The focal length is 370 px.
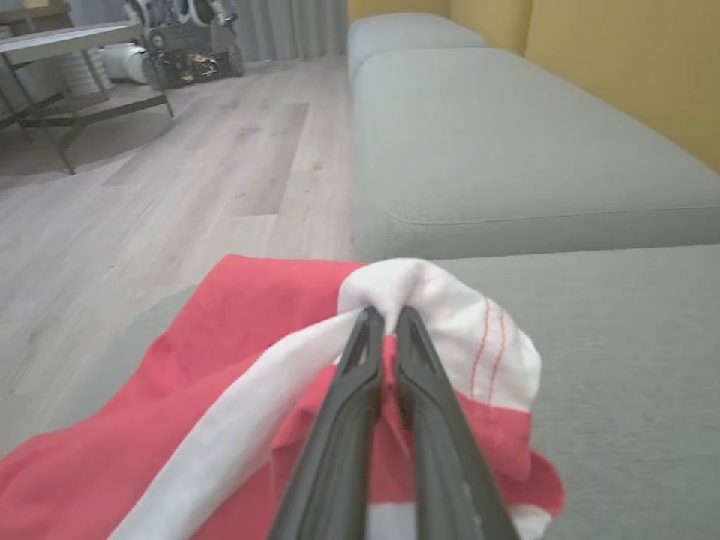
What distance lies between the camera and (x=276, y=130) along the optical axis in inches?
71.57

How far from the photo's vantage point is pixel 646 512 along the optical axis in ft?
0.532

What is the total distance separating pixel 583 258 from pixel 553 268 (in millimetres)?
39

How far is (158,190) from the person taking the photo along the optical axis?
1.388 m

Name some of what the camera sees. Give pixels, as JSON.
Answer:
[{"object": "red garment", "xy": [206, 359]}]

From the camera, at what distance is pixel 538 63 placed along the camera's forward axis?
3.857 feet

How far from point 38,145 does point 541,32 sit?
7.597 feet

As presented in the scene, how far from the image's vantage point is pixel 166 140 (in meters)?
1.809

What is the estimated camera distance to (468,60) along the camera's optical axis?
3.449 ft

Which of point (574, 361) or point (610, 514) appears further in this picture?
point (574, 361)

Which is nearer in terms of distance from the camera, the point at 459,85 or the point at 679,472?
the point at 679,472

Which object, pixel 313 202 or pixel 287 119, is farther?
pixel 287 119

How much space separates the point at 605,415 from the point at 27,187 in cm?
201.1

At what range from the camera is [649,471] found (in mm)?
176

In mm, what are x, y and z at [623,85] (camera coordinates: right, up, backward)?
(584, 411, -772)

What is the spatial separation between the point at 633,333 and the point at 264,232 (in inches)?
39.41

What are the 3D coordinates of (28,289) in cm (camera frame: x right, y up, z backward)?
(-87.2, -5.3, -99.5)

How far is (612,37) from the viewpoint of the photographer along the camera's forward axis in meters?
0.807
